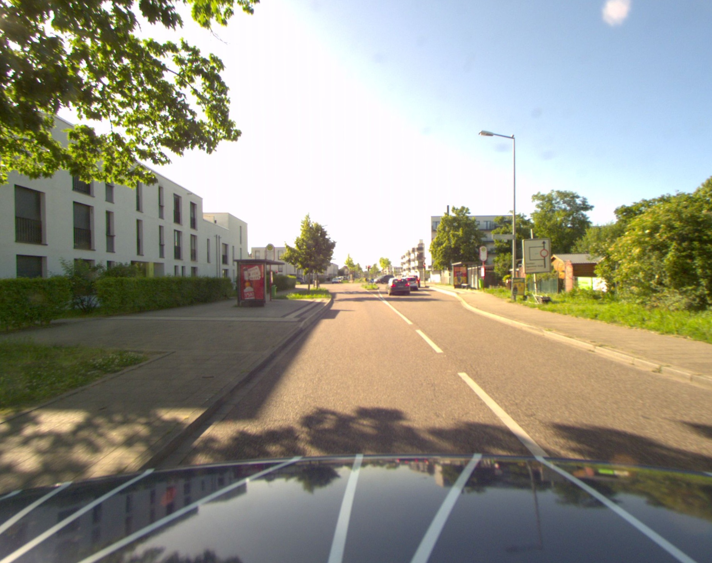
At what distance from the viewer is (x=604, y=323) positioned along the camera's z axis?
10.3 meters

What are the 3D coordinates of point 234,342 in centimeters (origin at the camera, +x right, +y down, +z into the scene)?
(-295, 148, 854)

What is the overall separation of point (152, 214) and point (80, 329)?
1665 centimetres

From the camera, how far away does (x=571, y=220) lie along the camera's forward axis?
46.4m

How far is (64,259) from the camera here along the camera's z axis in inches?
658

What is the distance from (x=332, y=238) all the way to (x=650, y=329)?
25.3 m

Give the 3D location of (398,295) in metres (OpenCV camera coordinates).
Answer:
(3.50, 1.16, 28.89)

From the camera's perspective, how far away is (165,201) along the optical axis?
1029 inches

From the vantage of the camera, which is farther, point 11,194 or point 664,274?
point 11,194

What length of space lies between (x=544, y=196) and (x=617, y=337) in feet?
158

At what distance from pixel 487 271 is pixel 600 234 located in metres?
14.1

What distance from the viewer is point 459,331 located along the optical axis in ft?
33.6

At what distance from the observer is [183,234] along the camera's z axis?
1141 inches

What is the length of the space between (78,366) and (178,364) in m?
1.53

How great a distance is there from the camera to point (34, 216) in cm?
1533

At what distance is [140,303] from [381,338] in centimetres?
1047

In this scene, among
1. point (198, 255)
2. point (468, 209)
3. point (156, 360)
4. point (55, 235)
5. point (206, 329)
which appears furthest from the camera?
point (468, 209)

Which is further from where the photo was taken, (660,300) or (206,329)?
(660,300)

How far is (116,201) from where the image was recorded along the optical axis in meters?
20.6

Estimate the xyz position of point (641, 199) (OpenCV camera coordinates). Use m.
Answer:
(38.45, -11.00, 46.56)

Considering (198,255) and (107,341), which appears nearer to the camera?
(107,341)

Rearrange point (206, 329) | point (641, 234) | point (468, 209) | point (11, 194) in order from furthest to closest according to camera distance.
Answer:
1. point (468, 209)
2. point (11, 194)
3. point (641, 234)
4. point (206, 329)

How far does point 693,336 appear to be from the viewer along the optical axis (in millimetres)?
7597
